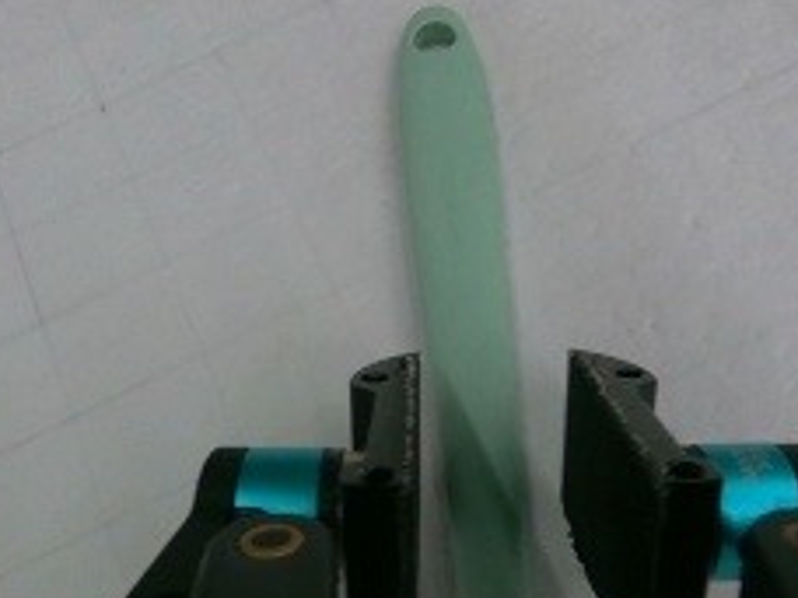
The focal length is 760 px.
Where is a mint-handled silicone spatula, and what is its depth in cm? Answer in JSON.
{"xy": [456, 190], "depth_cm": 12.9}
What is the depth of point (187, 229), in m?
0.134
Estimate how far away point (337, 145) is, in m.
0.137
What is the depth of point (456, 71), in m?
0.137
